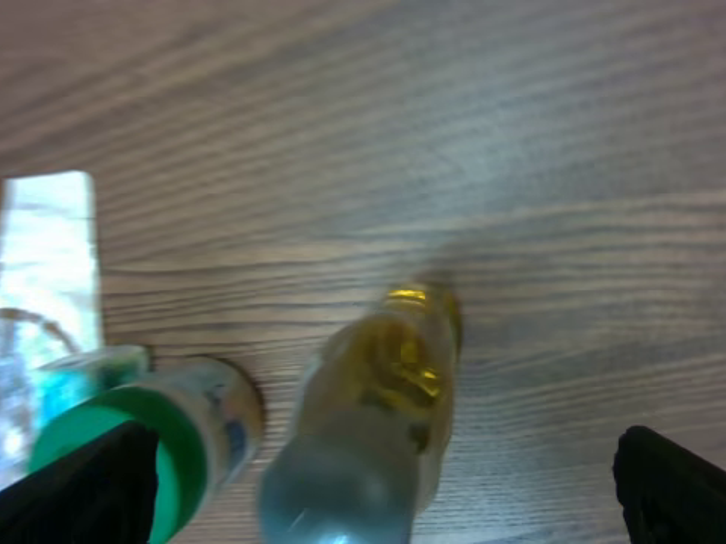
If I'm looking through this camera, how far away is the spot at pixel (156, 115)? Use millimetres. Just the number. 272
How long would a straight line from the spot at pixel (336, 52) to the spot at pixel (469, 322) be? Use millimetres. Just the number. 153
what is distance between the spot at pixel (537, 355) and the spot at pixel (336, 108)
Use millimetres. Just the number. 161
